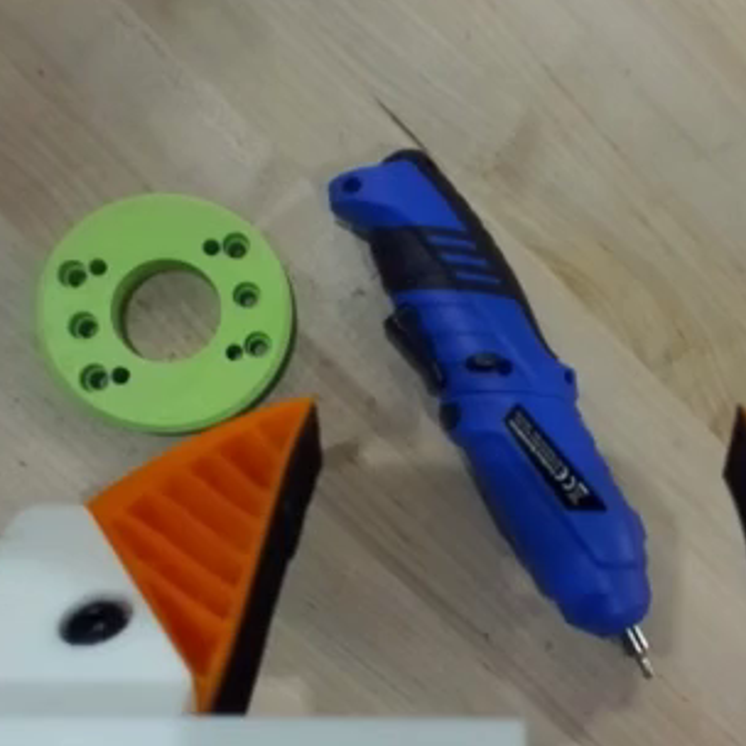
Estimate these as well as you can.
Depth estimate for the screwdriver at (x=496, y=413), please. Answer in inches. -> 12.7 inches, roughly.
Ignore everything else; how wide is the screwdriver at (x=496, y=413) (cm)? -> roughly 5.2 centimetres
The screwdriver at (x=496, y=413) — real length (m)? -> 0.218 metres, roughly.
